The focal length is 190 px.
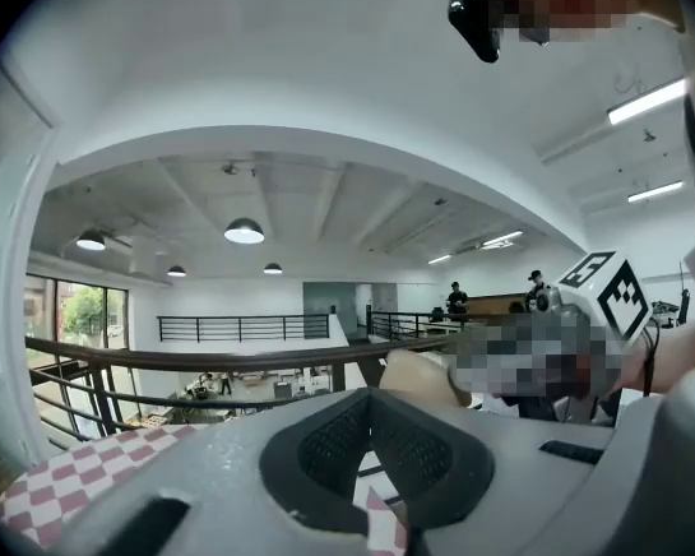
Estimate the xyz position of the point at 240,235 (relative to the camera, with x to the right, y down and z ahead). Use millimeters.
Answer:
(-1402, -570, 2401)

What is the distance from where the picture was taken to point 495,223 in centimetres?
442.1

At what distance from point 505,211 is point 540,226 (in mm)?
879

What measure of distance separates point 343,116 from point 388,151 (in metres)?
0.35

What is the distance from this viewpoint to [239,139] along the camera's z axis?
3.093 ft

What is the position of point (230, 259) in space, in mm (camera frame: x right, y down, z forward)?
(-3855, -647, 5982)

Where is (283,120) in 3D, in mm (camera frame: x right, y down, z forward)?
(-371, -882, 920)

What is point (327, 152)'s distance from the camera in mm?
1120

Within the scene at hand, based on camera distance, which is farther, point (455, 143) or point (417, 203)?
point (417, 203)

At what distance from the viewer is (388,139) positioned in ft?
3.56

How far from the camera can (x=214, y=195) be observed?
352.0 cm

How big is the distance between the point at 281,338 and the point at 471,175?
6.69 meters

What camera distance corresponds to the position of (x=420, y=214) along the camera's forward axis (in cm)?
470.8

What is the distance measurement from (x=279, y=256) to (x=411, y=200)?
14.752 feet

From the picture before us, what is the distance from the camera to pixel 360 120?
3.471ft

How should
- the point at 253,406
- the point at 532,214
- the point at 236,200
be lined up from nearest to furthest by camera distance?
the point at 253,406 < the point at 532,214 < the point at 236,200

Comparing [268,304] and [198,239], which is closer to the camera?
[198,239]

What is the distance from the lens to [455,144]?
4.281 feet

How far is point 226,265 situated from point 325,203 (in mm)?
4003

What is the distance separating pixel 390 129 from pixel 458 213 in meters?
4.09

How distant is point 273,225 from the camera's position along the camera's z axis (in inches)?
206.83

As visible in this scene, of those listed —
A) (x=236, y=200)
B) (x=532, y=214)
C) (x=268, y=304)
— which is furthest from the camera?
(x=268, y=304)

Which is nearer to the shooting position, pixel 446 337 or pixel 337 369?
pixel 337 369
